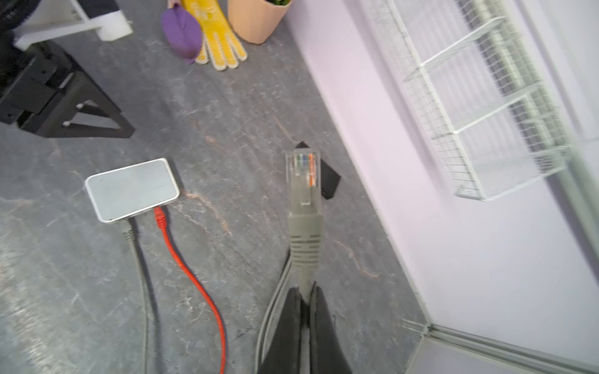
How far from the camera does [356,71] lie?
1.863 feet

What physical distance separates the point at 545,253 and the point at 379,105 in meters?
0.449

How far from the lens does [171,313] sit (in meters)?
0.328

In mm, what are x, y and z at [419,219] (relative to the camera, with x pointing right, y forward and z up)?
(323, 582, -103)

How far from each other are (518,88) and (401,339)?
59.2 cm

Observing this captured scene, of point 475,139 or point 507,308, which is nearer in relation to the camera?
point 475,139

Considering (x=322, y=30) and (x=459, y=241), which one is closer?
(x=459, y=241)

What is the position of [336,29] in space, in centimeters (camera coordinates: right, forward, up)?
(9.0, 56.7, 37.9)

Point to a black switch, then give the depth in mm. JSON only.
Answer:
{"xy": [329, 181], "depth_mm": 535}

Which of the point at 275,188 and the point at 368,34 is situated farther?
the point at 368,34

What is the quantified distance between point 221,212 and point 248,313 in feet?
0.592

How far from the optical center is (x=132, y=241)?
0.325m

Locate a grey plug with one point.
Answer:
[303, 181]

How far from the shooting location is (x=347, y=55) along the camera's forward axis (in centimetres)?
57.1

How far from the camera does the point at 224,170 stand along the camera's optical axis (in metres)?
0.428

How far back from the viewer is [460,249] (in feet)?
1.751

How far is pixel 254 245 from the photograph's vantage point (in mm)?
422

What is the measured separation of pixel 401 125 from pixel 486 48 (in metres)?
0.201

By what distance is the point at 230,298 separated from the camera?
0.375m
